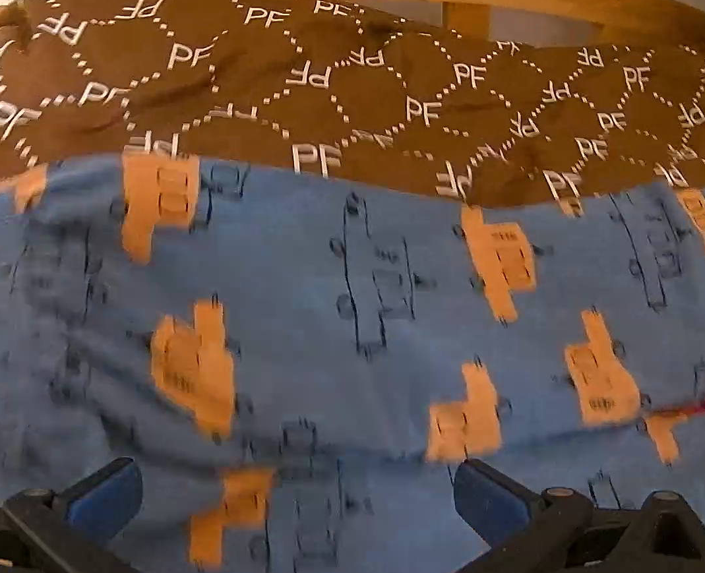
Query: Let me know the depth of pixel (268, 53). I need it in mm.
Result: 341mm from the camera.
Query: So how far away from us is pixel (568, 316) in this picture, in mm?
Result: 281mm, roughly.
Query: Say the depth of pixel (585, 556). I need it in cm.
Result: 8cm or so.
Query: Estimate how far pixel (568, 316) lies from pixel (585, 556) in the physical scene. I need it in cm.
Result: About 22cm, straight-line.
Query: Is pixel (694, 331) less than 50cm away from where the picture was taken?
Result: Yes
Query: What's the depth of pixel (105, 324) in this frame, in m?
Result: Somewhere near 0.20m.
